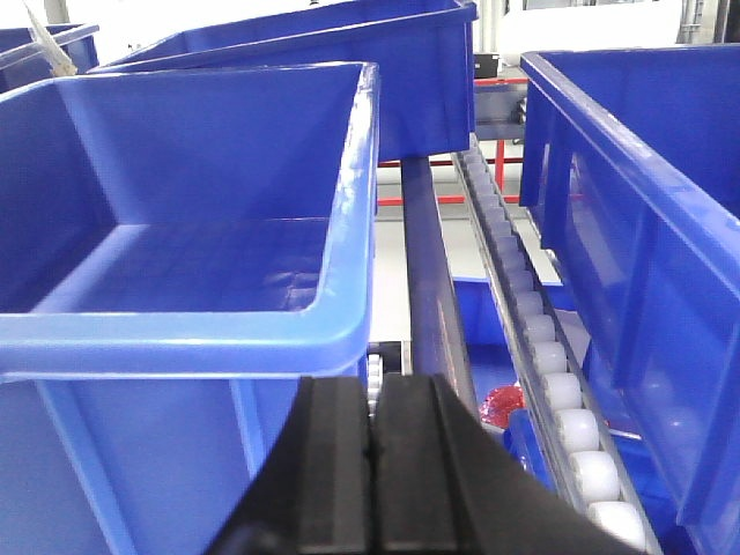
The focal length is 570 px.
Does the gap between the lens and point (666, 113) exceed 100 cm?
no
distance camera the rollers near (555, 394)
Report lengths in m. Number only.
0.40
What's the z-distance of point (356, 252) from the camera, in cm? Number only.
21
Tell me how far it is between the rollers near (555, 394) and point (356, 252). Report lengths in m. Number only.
0.25
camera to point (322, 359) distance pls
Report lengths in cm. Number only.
17
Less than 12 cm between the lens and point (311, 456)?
yes
